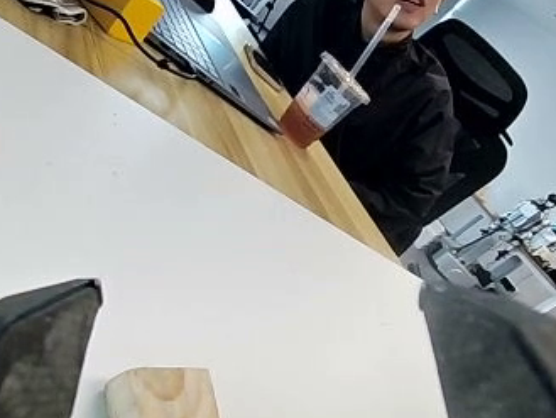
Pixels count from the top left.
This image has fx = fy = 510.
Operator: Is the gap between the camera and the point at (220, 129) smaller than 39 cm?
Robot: no
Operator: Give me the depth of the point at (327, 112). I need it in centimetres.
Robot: 75.3 cm
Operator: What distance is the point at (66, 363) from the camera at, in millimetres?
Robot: 80 mm
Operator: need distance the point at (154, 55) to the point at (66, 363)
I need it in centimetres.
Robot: 53.7 cm
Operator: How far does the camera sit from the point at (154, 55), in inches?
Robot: 22.5 in
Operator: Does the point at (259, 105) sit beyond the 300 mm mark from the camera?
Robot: yes
